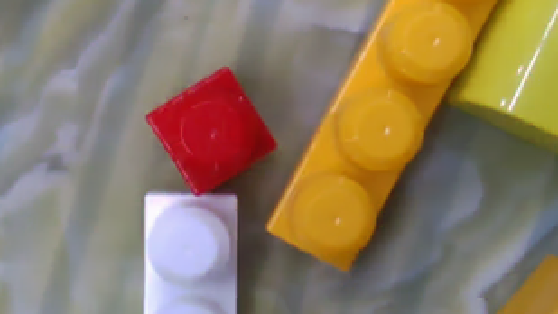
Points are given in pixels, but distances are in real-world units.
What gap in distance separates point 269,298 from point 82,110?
95mm

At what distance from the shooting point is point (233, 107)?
0.237 meters

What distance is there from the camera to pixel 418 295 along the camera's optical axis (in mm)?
298

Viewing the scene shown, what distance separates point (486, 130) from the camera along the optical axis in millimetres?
297

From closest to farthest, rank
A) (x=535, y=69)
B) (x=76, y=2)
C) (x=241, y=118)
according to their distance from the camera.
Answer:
1. (x=241, y=118)
2. (x=535, y=69)
3. (x=76, y=2)

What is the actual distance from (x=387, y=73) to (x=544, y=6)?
0.053 metres

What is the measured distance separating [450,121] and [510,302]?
0.217 ft

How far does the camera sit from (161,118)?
0.807 feet

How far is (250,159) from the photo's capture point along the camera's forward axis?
0.253 m

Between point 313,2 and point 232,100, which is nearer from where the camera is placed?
point 232,100

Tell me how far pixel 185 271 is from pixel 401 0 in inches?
4.49

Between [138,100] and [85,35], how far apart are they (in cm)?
3.0

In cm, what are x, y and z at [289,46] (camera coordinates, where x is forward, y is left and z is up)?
(29.1, -0.4, 4.0)

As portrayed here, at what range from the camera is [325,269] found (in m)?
0.295

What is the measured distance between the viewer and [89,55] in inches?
11.29

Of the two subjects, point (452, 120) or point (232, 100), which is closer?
point (232, 100)

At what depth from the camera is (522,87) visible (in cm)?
26.3

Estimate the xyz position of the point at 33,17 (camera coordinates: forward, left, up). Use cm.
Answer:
(28.4, 8.8, 5.0)

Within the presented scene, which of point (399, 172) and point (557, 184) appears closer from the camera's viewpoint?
point (399, 172)

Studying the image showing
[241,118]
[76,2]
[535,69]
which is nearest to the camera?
[241,118]

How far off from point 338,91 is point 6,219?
0.415 feet

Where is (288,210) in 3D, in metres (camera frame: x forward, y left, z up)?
(0.272, -0.003, -0.018)

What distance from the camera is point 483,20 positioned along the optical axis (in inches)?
10.75
